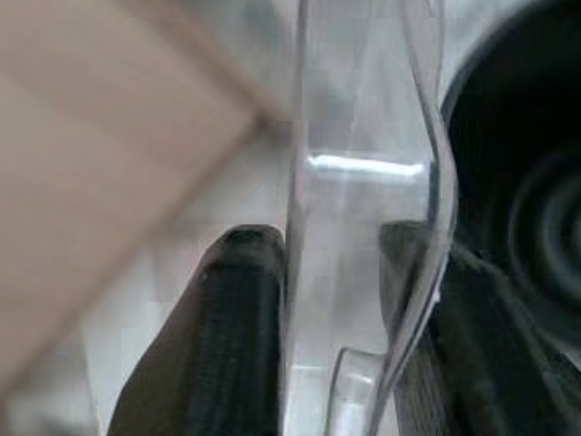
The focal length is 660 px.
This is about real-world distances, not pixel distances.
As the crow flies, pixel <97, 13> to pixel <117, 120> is 4 inches.
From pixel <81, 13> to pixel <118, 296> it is 17 inches.
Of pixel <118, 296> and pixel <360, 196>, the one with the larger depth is pixel <118, 296>.
